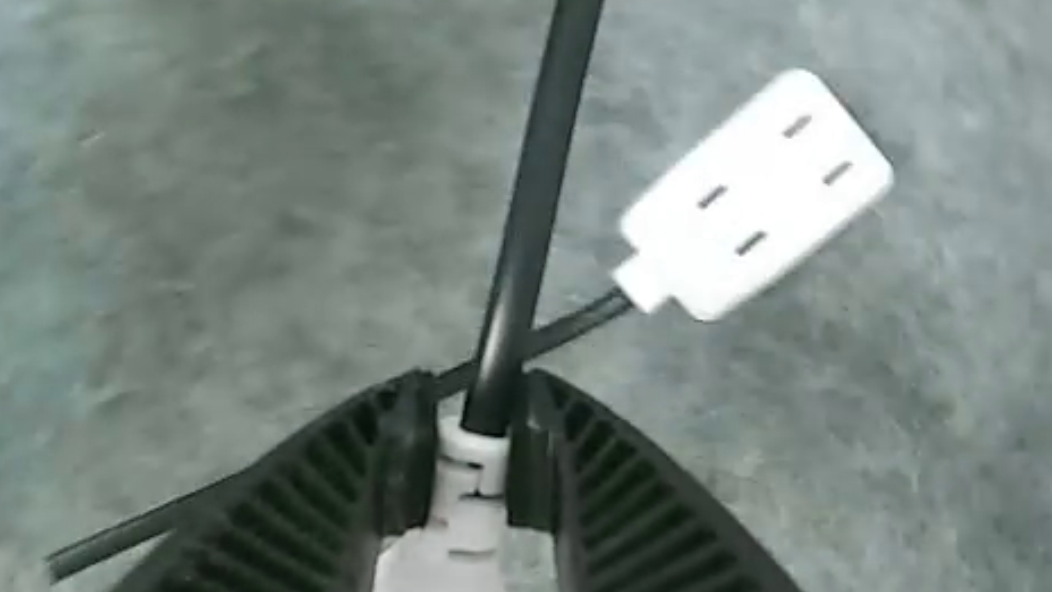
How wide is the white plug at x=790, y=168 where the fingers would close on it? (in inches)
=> 1.2 inches.
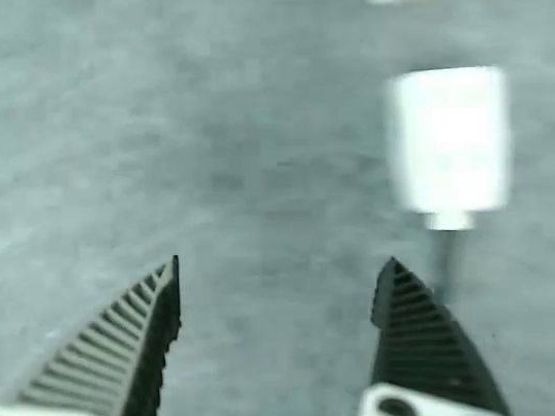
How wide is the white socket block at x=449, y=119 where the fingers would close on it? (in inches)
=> 1.8 inches.
